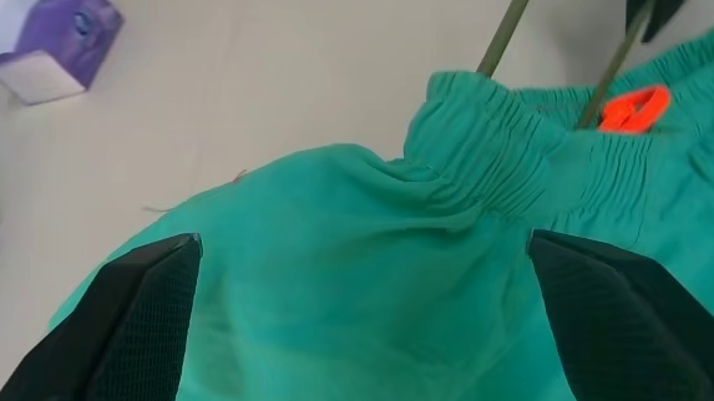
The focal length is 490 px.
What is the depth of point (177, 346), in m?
0.090
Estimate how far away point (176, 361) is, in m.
0.089
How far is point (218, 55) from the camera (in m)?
0.463
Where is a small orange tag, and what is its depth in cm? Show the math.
Pixel: (632, 113)
Opposite edges: (600, 124), (669, 102)
Size in pixels = sqrt((669 - 600)**2 + (124 - 102)**2) = 72 px
Physical size ~ 3.2 cm
Distance from the camera = focal length * physical size / size in pixels = 490 * 3.2 / 72 = 21.8 cm
